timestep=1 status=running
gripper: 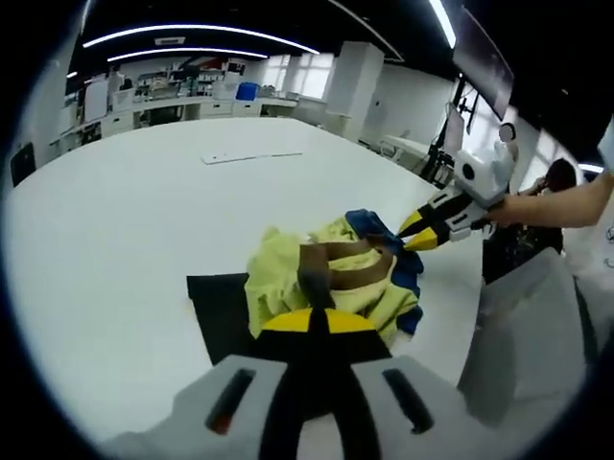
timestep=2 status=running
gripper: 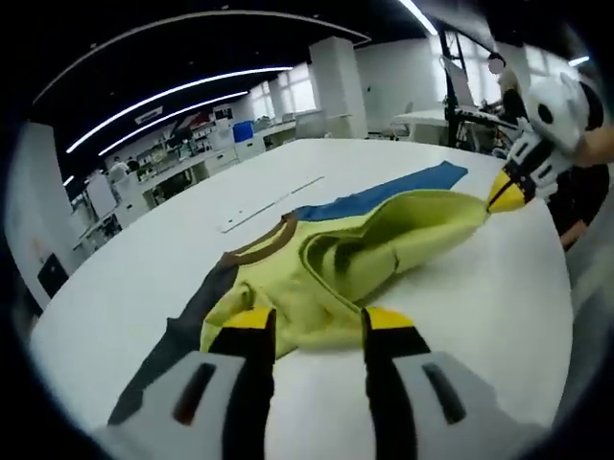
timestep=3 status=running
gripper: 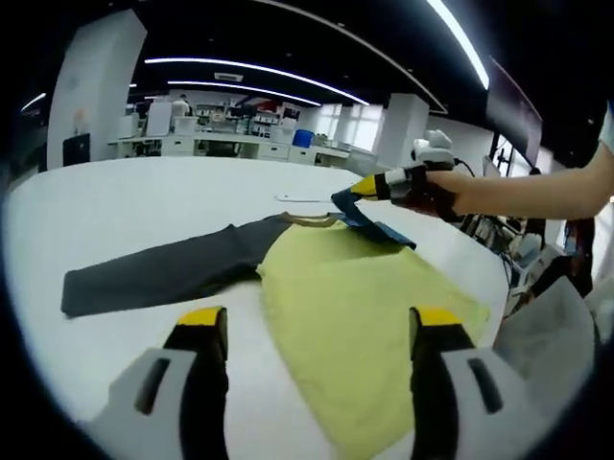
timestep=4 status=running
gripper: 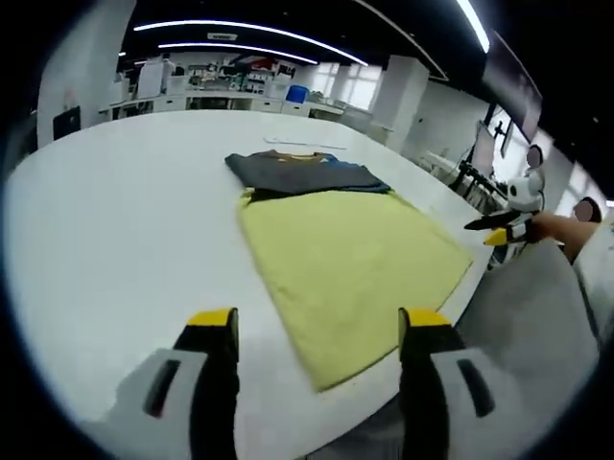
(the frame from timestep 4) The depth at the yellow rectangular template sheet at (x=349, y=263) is 230 millimetres.
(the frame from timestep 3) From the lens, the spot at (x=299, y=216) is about 465 millimetres away.
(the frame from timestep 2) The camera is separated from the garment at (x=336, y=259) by 176 millimetres.
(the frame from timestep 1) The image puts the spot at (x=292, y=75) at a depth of 5061 millimetres.
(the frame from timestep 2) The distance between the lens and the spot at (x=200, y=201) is 582 millimetres.
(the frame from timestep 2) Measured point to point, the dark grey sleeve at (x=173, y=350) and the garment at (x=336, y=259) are 221 millimetres apart.
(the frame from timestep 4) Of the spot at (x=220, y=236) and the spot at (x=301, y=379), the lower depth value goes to the spot at (x=301, y=379).
